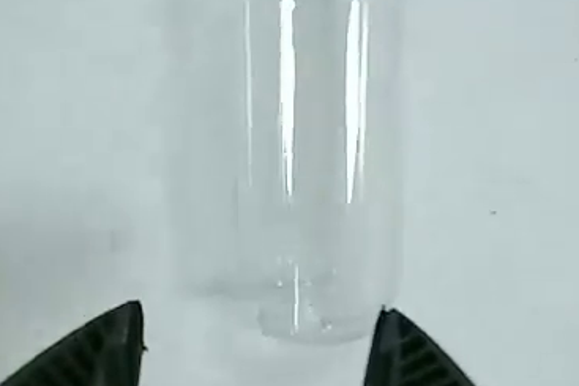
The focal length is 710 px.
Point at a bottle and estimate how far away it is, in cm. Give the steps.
Position in the image: (283, 24)
Endpoints: (172, 109), (398, 109)
Size in the image = 398 - 172 = 226 px
Actual size ≈ 6.6 cm
Distance = focal length × actual size / size in the image = 710 × 6.6 / 226 = 20.7 cm
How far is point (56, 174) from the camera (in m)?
0.194
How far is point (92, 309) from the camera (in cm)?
20.3
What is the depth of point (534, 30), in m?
0.208
